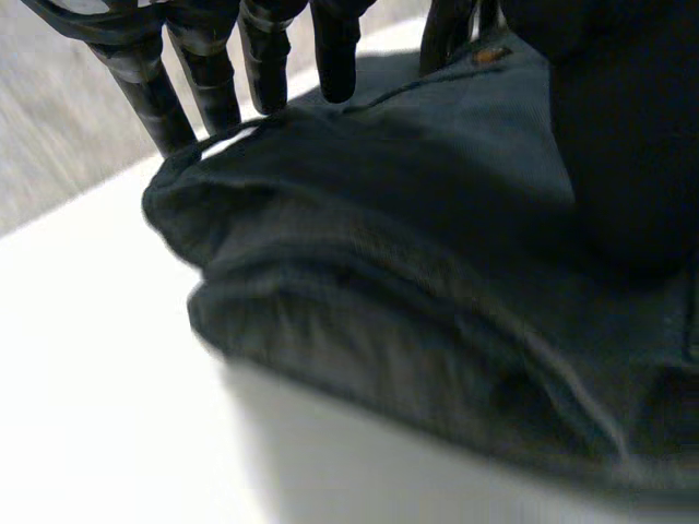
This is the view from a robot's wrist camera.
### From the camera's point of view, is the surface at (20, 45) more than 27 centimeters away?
yes

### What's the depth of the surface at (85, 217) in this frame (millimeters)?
454 millimeters

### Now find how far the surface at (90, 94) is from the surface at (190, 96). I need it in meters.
0.131 meters

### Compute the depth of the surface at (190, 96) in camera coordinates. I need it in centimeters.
63.1 centimeters

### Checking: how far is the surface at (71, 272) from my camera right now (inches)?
12.8 inches

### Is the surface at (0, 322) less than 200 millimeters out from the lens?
no

